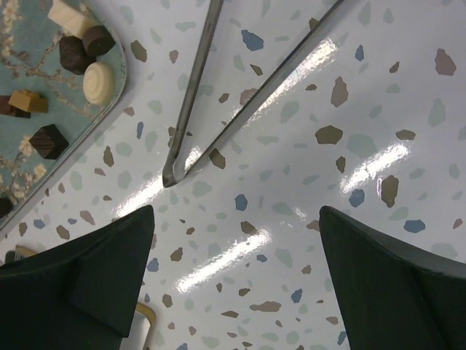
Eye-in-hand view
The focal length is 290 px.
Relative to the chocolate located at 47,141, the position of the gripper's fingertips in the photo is lower.
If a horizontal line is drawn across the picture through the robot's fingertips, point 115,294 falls below it.
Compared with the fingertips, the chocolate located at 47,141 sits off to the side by 18.4 cm to the left.
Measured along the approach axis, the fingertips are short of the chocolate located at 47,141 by 12.1 cm.
